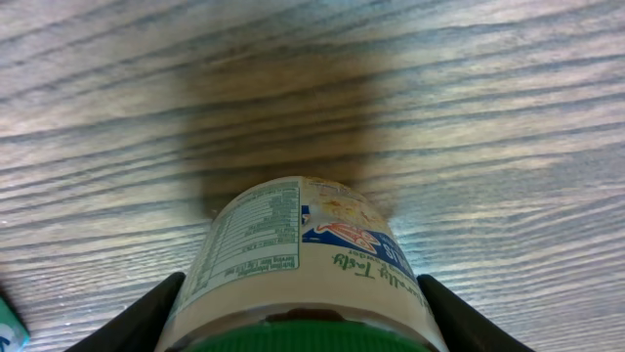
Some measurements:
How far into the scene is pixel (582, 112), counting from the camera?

Roughly 10.0 centimeters.

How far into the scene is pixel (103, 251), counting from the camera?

Roughly 11.9 centimeters.

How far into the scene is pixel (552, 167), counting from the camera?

Roughly 10.7 centimeters.

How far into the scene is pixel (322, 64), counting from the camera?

Roughly 9.4 centimeters.

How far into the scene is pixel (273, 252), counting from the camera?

Roughly 7.3 centimeters.

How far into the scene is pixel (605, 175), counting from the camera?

Roughly 10.8 centimeters.

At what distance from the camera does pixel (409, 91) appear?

Roughly 9.7 centimeters from the viewpoint.

